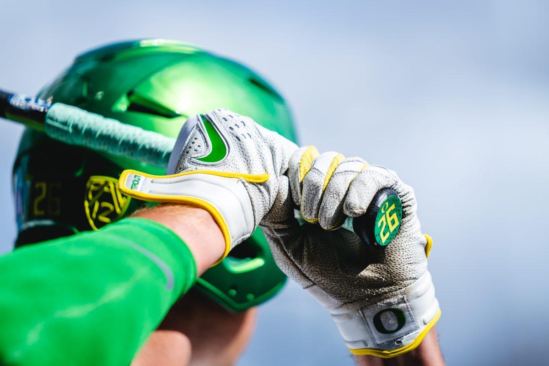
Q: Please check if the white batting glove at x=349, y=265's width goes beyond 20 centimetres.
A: No.
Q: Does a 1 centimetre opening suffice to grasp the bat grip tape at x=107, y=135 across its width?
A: No.
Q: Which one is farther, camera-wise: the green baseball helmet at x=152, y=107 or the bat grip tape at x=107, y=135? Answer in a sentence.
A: The green baseball helmet lies farther out.
